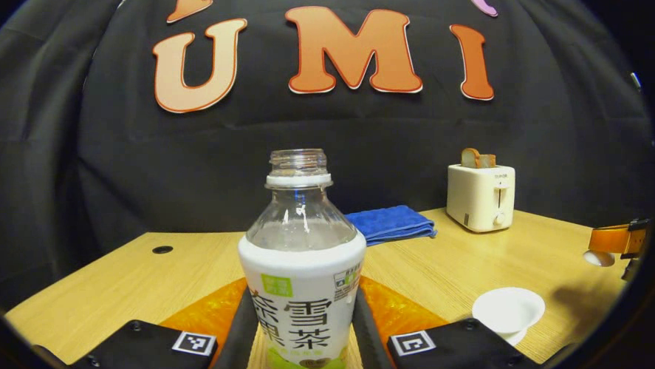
closest to cam between the point at (274,342) and the point at (156,18)?
the point at (274,342)
closest to cam between the point at (235,21) and the point at (366,296)?
the point at (366,296)
closest to cam between the point at (341,254) and the point at (418,60)?
the point at (341,254)
Range to the point at (308,318)? A rough figure will do. Say it as you would aloud.
ninety-seven millimetres
Measure the straight-line distance from the point at (235,21) to the point at (308,318). A rough figure will do. Say it as you would aloud.
seven hundred forty-nine millimetres
